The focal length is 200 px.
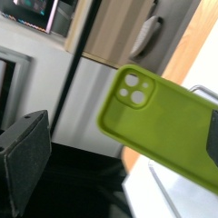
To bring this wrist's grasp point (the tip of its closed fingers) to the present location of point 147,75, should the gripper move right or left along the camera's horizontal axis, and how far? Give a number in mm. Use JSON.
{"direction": "right", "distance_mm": 28}

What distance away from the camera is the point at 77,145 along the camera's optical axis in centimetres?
154.5

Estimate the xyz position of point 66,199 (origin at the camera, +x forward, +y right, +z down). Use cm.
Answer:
(121.0, -26.6, 55.9)

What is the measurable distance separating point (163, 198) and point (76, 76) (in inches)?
44.20

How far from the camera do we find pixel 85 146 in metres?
1.565

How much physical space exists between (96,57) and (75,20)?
258mm

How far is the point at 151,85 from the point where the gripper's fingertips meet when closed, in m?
0.088

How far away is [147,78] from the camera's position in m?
0.189

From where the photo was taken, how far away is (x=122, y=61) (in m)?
1.368

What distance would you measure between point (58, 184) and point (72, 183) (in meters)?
0.092

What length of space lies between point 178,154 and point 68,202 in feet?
3.846

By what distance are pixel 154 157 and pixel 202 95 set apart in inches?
5.03

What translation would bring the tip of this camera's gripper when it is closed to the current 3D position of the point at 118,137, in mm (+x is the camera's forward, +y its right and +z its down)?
(94, 1, 23)

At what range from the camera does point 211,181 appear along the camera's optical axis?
0.197m

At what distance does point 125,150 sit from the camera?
47.1cm

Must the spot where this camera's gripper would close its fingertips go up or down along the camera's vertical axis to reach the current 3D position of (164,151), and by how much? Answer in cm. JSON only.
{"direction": "down", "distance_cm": 3.7}

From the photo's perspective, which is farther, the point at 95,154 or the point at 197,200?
the point at 95,154

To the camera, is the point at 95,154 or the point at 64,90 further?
the point at 95,154

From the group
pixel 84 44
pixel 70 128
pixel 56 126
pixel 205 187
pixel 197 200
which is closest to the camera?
pixel 205 187

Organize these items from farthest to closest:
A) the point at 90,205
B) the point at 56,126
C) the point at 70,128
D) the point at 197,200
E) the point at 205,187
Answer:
the point at 70,128 > the point at 90,205 > the point at 56,126 > the point at 197,200 > the point at 205,187

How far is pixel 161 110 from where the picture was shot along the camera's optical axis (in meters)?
0.193

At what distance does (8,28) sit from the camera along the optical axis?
45.55 inches

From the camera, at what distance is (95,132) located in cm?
152.8

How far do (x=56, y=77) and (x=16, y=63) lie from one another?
0.246 m

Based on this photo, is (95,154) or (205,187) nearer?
(205,187)

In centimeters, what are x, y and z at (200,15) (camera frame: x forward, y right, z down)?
(35.0, 16.3, -16.8)

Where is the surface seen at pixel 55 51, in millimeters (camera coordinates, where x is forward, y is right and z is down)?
(1203, -326, -354)
